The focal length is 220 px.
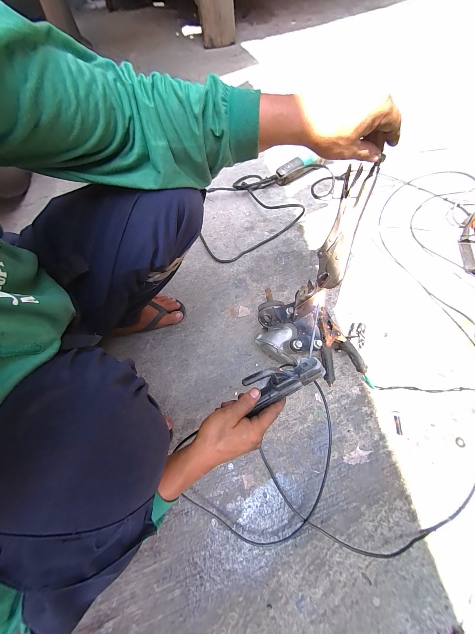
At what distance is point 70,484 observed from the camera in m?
0.138

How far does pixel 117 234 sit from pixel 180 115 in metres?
0.164

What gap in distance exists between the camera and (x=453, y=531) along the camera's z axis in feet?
1.350

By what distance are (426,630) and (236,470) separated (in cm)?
39.4

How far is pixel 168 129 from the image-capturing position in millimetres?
263

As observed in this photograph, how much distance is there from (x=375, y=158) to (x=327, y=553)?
68.7 cm

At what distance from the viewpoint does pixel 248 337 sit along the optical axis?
590mm

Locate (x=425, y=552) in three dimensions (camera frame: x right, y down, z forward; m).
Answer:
(0.352, 0.440, 0.405)

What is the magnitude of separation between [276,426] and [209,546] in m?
0.254

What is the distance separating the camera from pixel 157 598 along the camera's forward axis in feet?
1.299

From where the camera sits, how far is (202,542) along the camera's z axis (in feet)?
1.386

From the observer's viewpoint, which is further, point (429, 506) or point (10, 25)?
point (429, 506)

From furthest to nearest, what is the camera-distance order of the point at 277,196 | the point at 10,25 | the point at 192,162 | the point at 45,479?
1. the point at 277,196
2. the point at 192,162
3. the point at 10,25
4. the point at 45,479

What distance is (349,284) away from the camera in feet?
2.158

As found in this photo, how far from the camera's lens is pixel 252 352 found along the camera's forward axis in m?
0.571

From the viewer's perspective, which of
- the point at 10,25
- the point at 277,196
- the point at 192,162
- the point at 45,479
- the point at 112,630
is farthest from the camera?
the point at 277,196

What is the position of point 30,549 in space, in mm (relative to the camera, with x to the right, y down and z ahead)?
(-128, 143, 133)

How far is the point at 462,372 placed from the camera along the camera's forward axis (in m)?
0.537

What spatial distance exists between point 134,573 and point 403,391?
0.675 metres

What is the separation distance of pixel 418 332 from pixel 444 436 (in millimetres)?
245

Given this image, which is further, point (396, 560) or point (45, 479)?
point (396, 560)

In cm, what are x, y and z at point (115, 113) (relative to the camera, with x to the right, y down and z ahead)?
(-13.0, -21.7, 23.1)

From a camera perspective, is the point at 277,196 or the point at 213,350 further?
the point at 277,196
